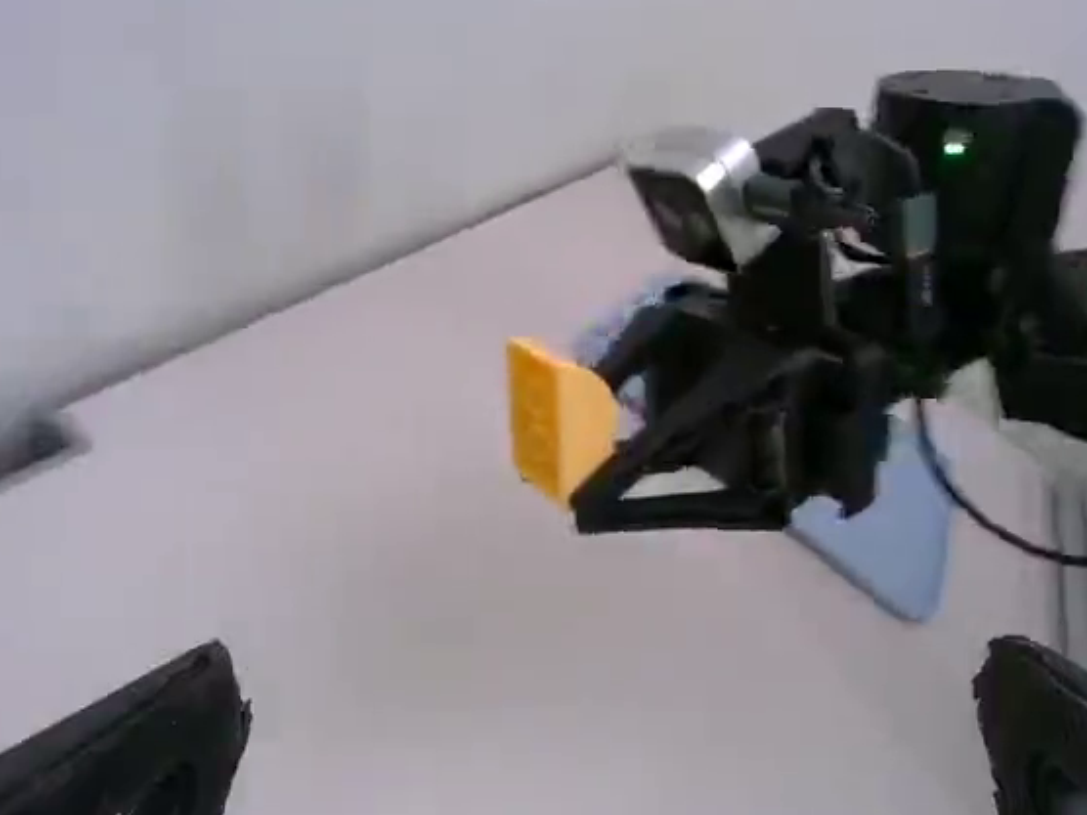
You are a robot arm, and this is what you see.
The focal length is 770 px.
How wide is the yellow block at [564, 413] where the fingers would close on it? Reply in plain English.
The yellow block at [564, 413] is roughly 0.033 meters across.
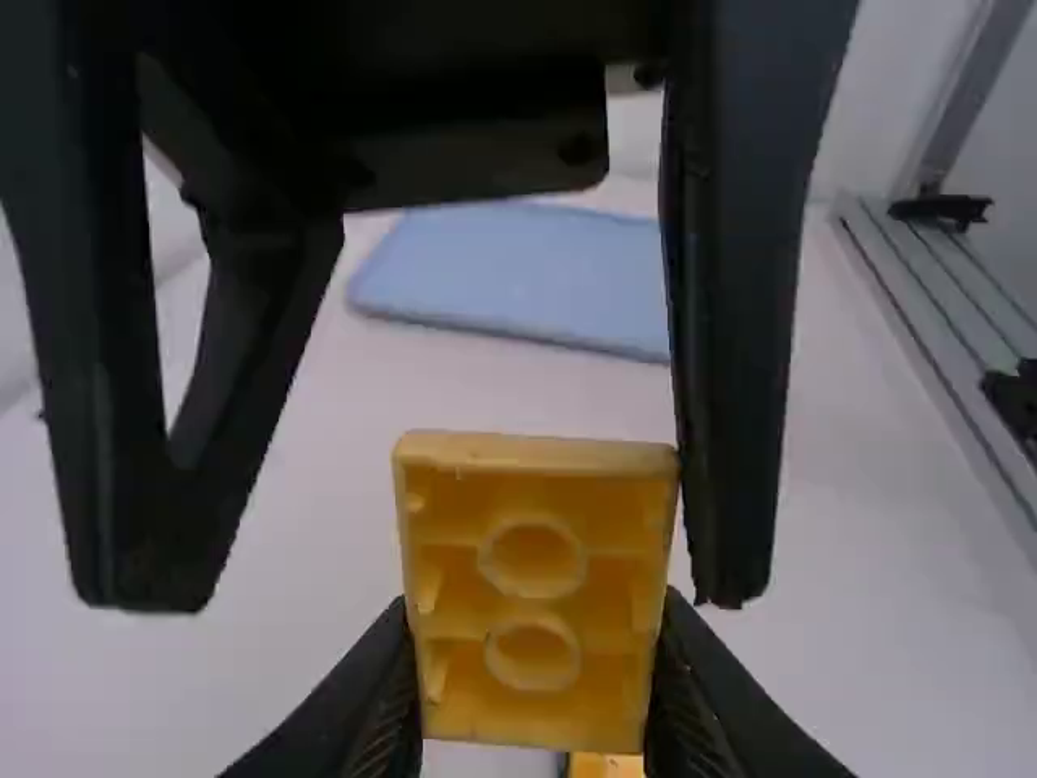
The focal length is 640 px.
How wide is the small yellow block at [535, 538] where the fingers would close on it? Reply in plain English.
The small yellow block at [535, 538] is roughly 0.031 meters across.
